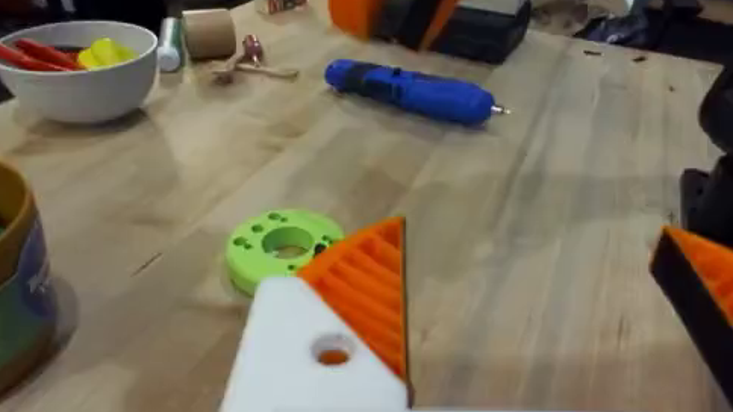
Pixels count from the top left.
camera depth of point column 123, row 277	40.7cm
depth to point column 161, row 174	51.9cm
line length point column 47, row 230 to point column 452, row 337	32.5cm
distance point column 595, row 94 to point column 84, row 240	61.2cm
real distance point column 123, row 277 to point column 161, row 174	13.8cm
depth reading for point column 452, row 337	36.8cm
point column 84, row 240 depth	44.1cm
